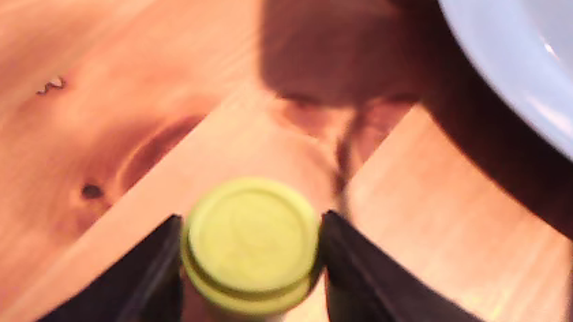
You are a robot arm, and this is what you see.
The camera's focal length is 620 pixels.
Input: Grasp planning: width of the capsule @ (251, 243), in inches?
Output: 1.1 in
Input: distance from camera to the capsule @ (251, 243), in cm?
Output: 12.2 cm
